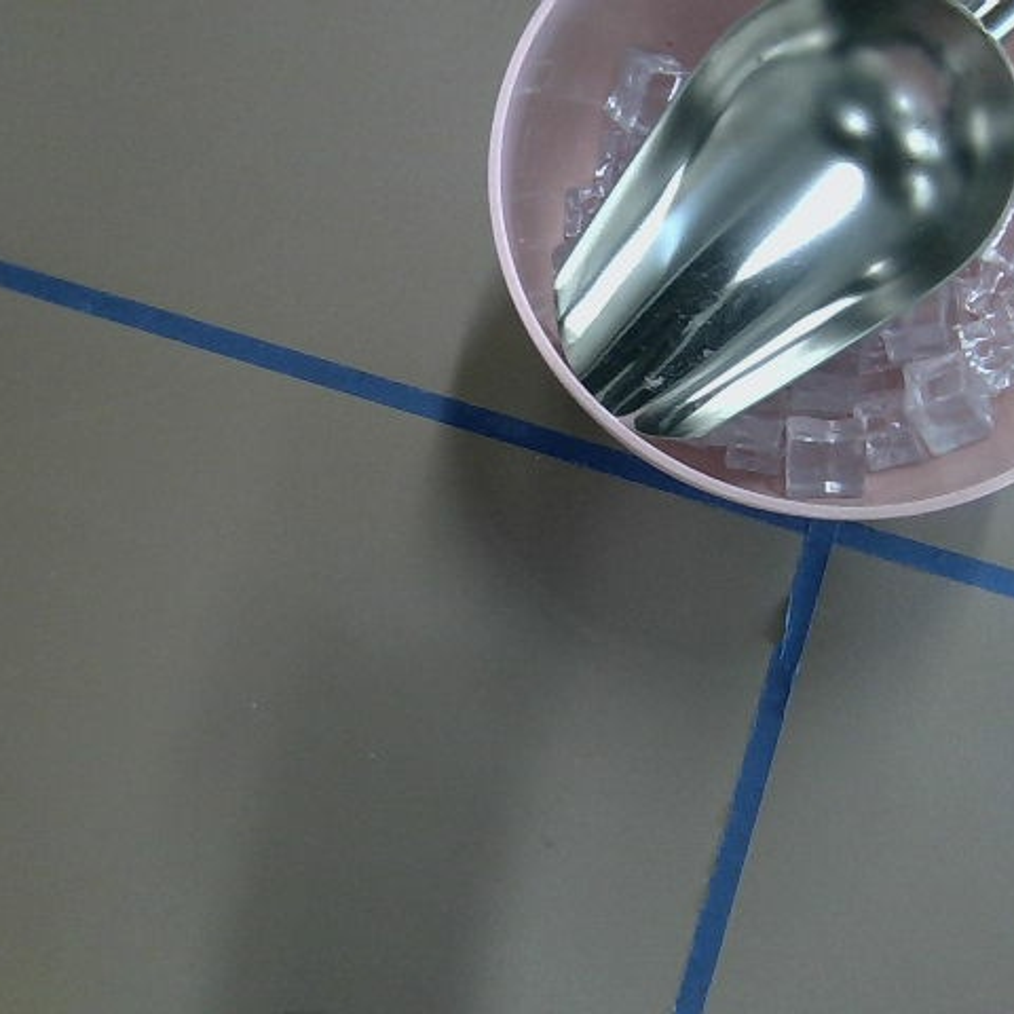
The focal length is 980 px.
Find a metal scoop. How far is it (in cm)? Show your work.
Pixel: (829, 167)
Edge pixels: (676, 97), (935, 284)
Size in pixels = √((935 - 676)² + (284 - 97)²) = 319 px
Actual size ≈ 9.7 cm
Depth = focal length × actual size / size in pixels = 980 × 9.7 / 319 = 29.8 cm
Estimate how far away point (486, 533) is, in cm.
36.3
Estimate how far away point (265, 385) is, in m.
0.370
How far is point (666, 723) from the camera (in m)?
0.354
